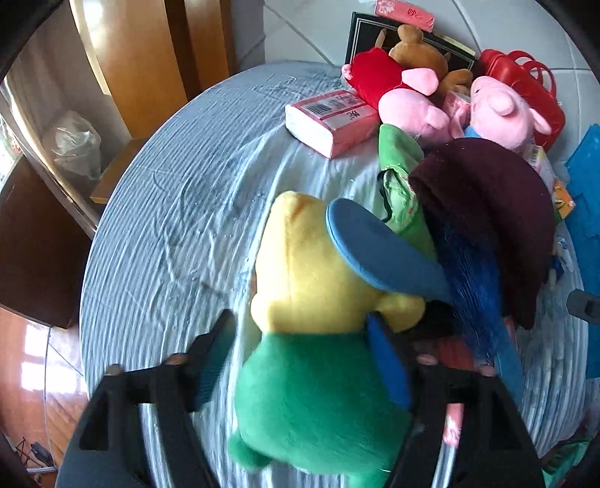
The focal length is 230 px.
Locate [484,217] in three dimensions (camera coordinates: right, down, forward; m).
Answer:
(0.177, -0.032, 0.165)

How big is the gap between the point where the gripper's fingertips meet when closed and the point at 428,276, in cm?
8.9

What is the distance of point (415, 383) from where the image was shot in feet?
0.209

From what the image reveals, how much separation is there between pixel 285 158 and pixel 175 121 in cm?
25.6

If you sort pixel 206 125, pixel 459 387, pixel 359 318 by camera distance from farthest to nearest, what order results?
pixel 206 125
pixel 359 318
pixel 459 387

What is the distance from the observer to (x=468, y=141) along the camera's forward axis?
0.641 ft

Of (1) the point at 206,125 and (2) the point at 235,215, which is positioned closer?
(2) the point at 235,215

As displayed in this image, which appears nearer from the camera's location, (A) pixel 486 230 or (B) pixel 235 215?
(A) pixel 486 230

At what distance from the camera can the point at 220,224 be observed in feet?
0.792

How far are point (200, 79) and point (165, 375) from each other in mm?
663

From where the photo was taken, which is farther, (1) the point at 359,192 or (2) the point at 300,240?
(1) the point at 359,192

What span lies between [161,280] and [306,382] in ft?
0.641

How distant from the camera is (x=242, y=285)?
21.2 cm

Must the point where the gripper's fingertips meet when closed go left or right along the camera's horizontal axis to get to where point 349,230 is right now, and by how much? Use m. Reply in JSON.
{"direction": "right", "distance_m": 0.027}

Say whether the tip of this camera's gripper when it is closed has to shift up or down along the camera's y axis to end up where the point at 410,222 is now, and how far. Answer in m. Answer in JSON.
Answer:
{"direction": "up", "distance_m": 0.058}

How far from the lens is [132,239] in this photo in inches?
9.10

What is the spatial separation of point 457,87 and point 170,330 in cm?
52.9

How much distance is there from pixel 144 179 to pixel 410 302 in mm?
356

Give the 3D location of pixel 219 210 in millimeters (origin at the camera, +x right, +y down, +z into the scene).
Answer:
(-90, -46, 250)

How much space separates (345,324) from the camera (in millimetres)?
113

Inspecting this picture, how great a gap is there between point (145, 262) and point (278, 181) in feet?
0.605

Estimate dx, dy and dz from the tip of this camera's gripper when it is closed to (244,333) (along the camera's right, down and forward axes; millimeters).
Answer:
(-48, 38, 63)

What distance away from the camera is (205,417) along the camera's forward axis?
6.37 inches

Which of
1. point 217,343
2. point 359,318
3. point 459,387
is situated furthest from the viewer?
point 359,318

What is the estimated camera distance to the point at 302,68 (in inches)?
17.87

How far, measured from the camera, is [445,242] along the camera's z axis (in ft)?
0.528

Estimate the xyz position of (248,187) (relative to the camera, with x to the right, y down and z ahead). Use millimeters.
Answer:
(-59, -77, 265)
